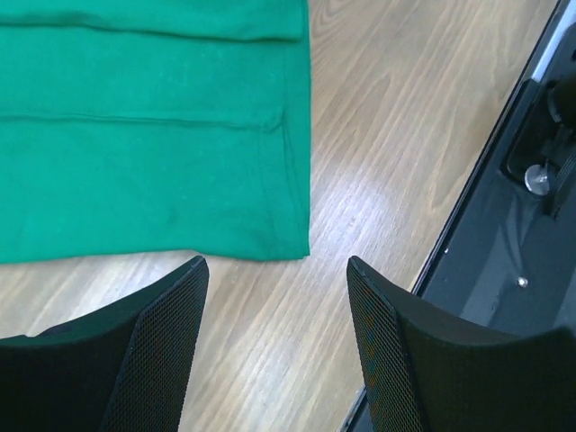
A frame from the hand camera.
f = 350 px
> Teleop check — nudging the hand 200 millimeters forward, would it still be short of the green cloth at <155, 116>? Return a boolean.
False
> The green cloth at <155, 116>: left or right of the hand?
Should be left.
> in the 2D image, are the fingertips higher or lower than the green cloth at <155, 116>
In the 2D image, the fingertips appear lower than the green cloth at <155, 116>.
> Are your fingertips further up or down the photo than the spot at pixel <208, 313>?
In the photo, the fingertips appear further up.
